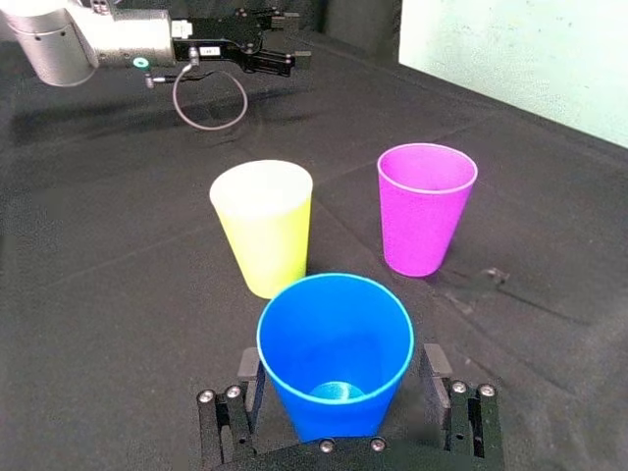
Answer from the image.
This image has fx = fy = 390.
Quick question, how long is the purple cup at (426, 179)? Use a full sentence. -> The overall length of the purple cup at (426, 179) works out to 3.7 inches.
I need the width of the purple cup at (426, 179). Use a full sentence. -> The real width of the purple cup at (426, 179) is roughly 2.1 inches.
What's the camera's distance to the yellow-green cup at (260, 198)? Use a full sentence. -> The estimated depth of the yellow-green cup at (260, 198) from the camera is 10.4 inches.
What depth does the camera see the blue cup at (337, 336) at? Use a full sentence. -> The blue cup at (337, 336) lies at roughly 8.0 inches from the camera.
